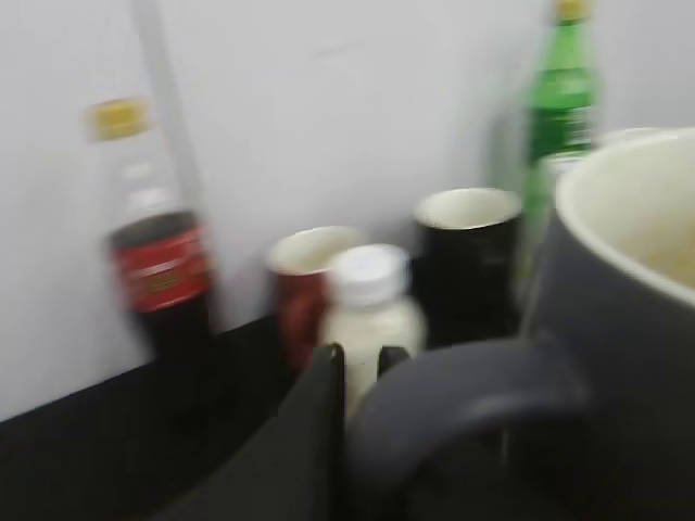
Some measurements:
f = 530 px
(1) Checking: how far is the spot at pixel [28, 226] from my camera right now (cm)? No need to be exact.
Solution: 40
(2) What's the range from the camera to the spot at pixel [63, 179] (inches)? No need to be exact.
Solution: 16
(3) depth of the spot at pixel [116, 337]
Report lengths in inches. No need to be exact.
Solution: 18
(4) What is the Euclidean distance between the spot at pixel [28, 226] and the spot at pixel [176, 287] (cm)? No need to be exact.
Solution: 15
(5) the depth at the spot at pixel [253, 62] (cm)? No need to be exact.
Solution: 44
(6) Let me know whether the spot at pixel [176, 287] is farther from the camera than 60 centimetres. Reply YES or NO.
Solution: NO
